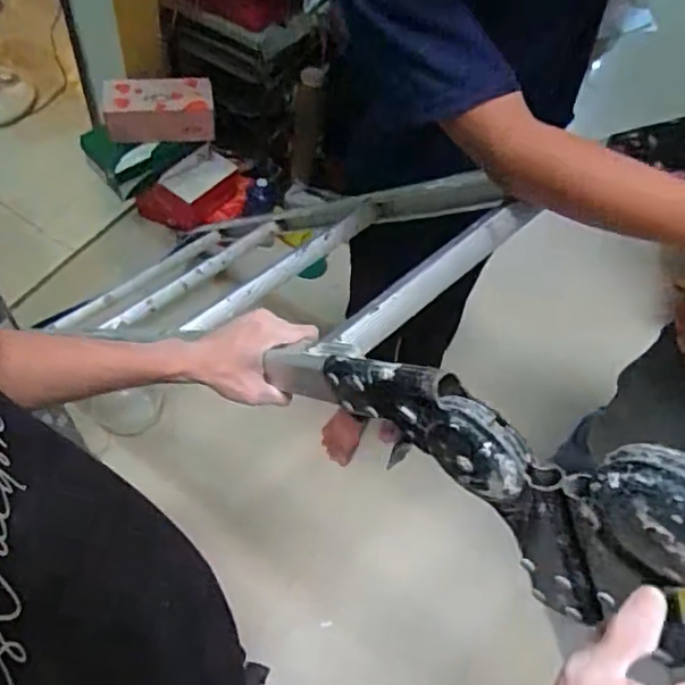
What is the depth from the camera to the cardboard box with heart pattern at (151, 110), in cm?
165.5
